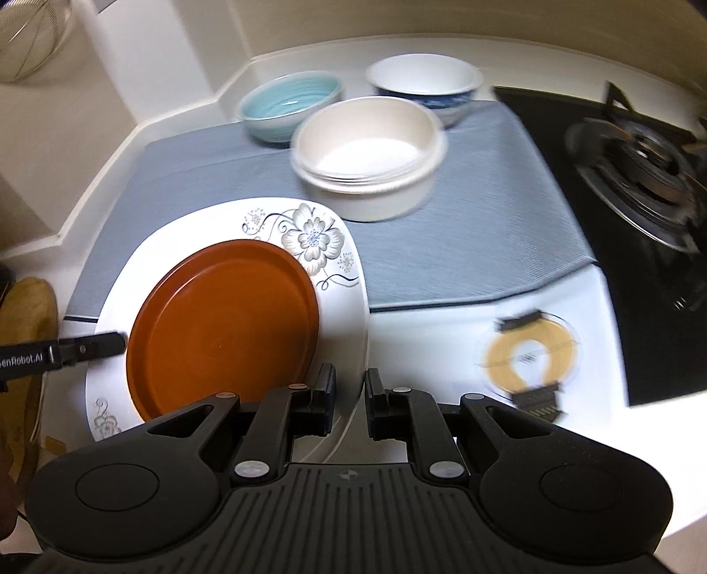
Please report the distance between the lens and the white plate at (x=247, y=220). (in millimetres) Return JSON.
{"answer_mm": 198}
I need the actual distance from the brown plate at (x=221, y=326) to the grey mat at (x=486, y=247), not the on-screen one. (in millimetres) Return JSON.
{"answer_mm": 187}
If I'm looking through this camera, how far away is the brown plate at (x=221, y=326)? (in millimetres) Return JSON.
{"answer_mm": 181}
how far past the point at (x=231, y=214) is the point at (x=468, y=29), depth-wise
(in millimetres) Return JSON.
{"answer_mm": 146}
Which is nearer in depth, the grey mat at (x=486, y=247) or the white counter at (x=442, y=349)? Return JSON.
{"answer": "white counter"}
Is the point at (x=620, y=399) nearer the camera than the point at (x=245, y=190) is? Return JSON.
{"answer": true}
How much is the distance from the white plate at (x=247, y=220) to the white counter at (x=442, y=349)? (in millimetres) Return JSON.
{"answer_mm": 145}
Find the depth of the point at (x=95, y=166). (in millimetres) Return JSON.
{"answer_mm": 321}
